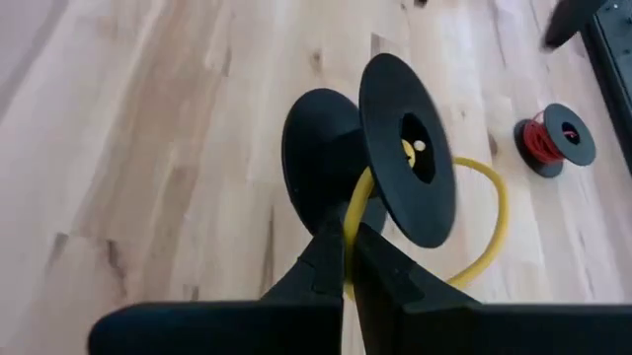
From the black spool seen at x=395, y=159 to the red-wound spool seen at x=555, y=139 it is twenty-eight centimetres.
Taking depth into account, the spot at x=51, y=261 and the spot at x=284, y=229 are twelve centimetres apart.
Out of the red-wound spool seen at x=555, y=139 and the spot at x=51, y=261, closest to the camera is the spot at x=51, y=261.
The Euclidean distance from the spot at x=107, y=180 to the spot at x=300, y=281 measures sixteen centimetres.
